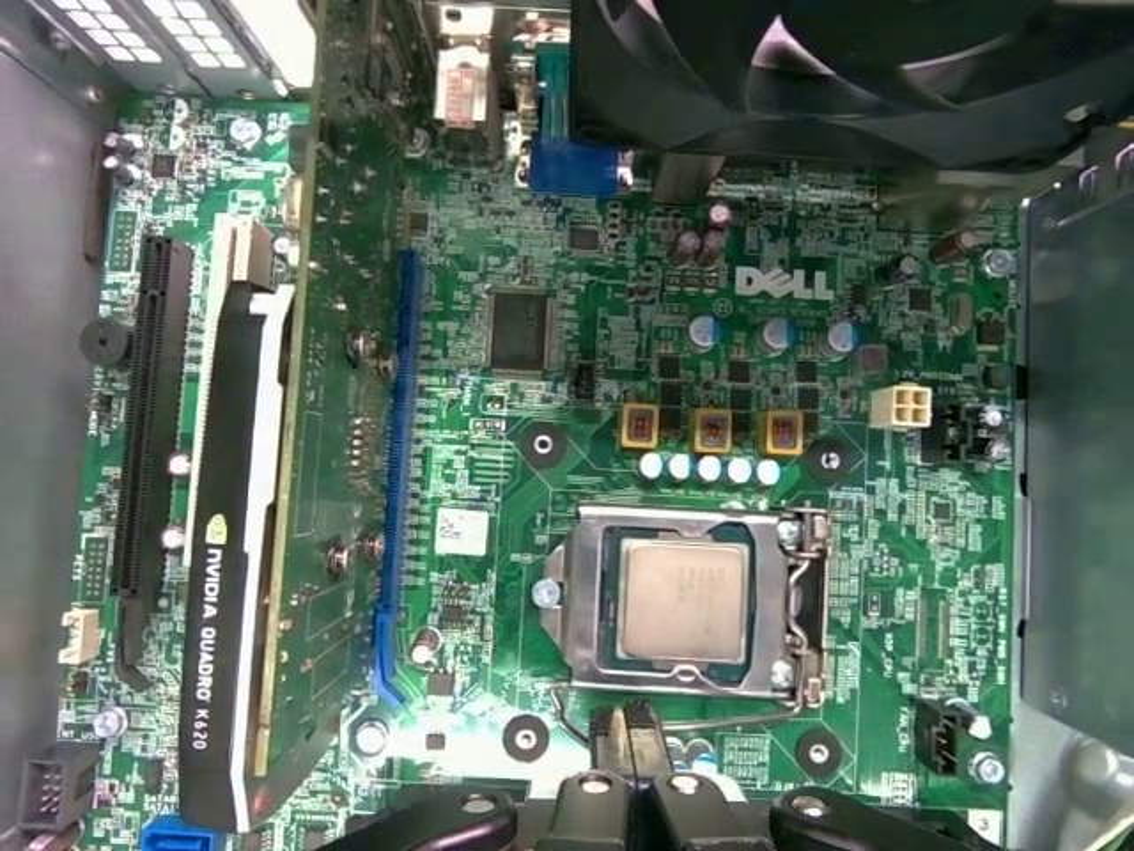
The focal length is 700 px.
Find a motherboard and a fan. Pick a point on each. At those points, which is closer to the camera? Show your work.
Motherboard: at (514, 460), depth ≈ 18.2 cm
Fan: at (892, 84), depth ≈ 12.6 cm
Depths: 12.6 < 18.2
Closer: fan
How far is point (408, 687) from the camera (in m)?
0.178
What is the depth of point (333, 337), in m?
0.126
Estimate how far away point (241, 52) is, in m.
0.166
